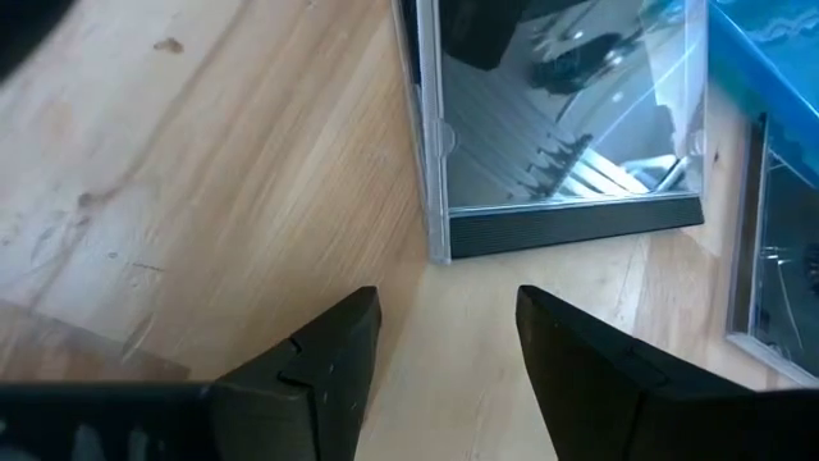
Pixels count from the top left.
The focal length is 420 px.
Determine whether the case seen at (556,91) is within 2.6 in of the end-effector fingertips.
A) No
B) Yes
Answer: A) No
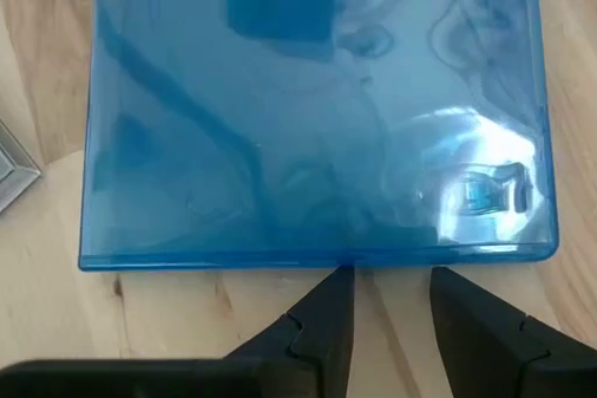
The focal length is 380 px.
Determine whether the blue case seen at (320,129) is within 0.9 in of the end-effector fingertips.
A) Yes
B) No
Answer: B) No
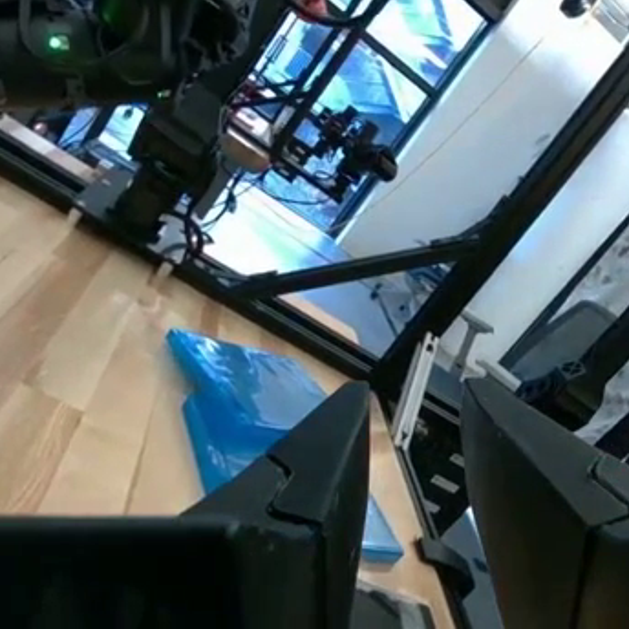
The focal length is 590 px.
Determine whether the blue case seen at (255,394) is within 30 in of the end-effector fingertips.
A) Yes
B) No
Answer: A) Yes
